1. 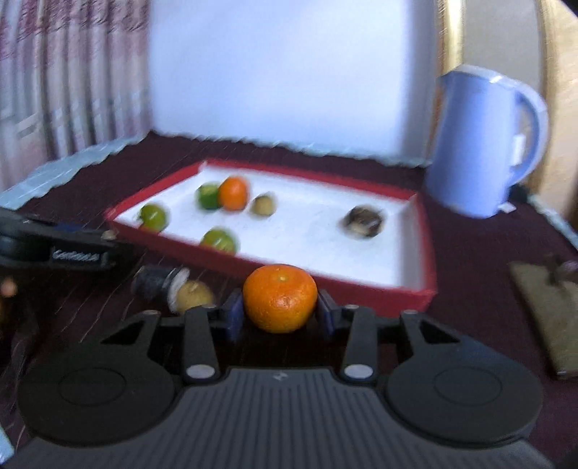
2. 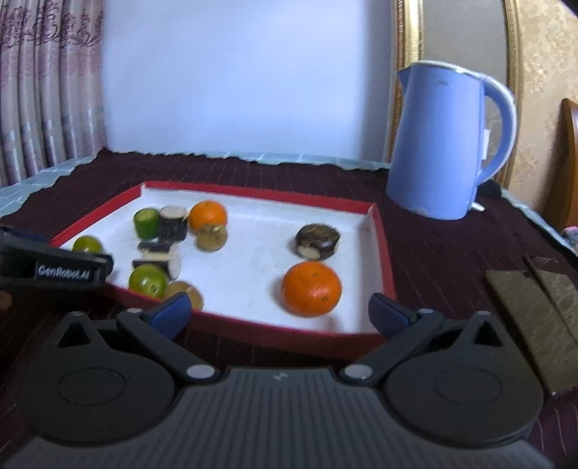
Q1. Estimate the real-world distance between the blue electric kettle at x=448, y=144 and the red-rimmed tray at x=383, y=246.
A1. 22.1 cm

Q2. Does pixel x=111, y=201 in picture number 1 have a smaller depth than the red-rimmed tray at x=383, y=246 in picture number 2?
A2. No

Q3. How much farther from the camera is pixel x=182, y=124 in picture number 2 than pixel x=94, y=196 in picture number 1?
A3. 56.5 cm

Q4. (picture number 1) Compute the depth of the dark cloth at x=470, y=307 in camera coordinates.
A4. 18.9 cm

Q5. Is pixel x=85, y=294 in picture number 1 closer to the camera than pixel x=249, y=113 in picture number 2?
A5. Yes

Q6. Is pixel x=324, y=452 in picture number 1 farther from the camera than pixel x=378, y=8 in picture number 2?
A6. No

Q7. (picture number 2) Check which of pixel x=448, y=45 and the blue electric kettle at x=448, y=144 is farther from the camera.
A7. Pixel x=448, y=45

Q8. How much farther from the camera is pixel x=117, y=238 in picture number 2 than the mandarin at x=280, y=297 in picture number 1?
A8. 16.0 cm

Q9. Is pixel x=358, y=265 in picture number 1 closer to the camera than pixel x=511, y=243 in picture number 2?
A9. Yes

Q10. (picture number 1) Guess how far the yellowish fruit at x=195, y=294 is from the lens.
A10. 17.7 cm

